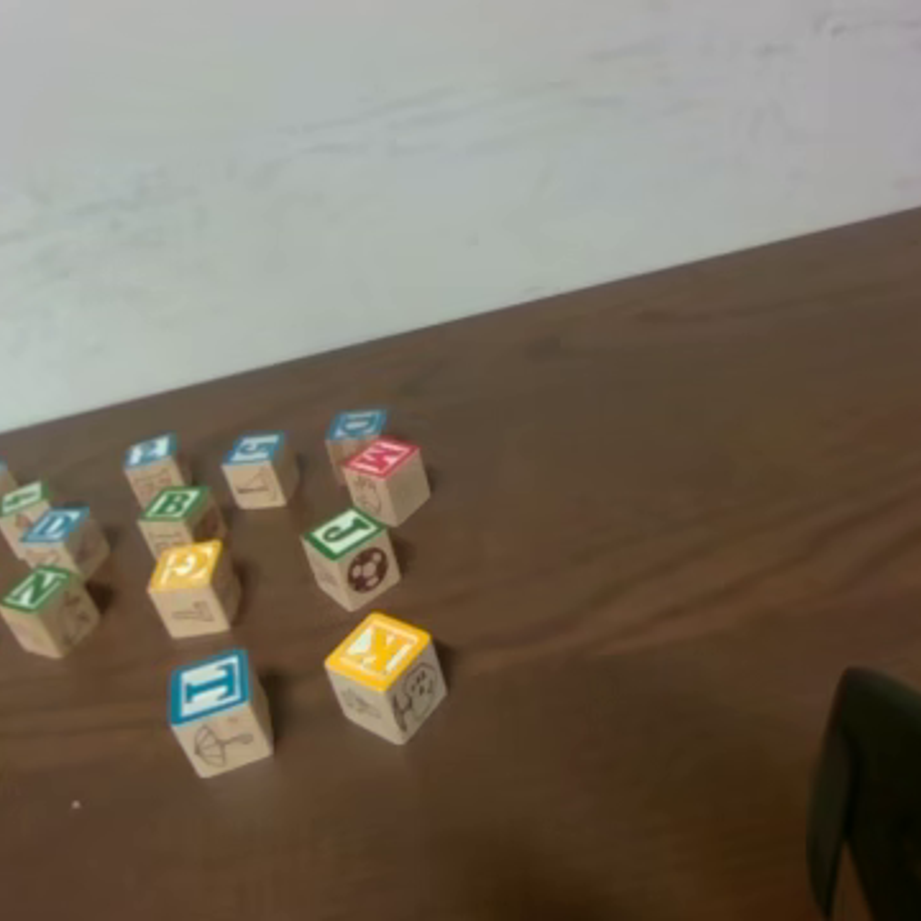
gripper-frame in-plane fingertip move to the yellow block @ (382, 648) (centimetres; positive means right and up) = -0.3, -11.7
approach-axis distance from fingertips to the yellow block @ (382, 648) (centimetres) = 17.4
